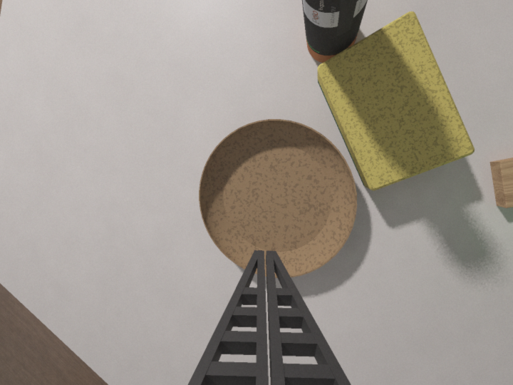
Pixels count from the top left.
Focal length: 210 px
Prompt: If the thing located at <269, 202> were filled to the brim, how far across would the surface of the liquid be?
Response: 15.7 centimeters

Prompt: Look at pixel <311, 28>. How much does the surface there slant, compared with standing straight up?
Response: 1°

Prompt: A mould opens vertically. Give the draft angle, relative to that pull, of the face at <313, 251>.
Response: 57°

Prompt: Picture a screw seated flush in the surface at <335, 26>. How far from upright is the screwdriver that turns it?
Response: 90°

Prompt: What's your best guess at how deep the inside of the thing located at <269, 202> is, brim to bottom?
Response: 1.8 centimeters

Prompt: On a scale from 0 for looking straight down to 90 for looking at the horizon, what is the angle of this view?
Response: 18°

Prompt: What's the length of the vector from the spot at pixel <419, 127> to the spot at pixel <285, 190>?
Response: 12.2 centimeters

